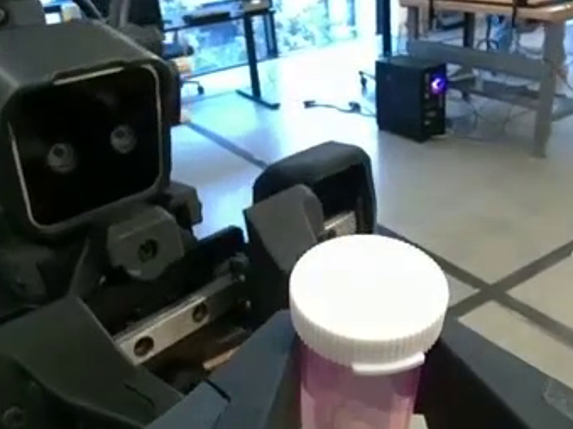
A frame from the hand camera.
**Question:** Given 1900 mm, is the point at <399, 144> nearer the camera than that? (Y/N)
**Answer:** N

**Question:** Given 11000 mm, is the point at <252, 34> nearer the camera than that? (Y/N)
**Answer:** Y

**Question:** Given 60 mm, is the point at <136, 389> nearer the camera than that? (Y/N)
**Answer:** N

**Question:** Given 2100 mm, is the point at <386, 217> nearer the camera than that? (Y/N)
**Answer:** N

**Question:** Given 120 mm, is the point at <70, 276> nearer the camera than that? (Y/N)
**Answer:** N

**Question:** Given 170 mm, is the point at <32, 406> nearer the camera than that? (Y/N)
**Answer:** Y

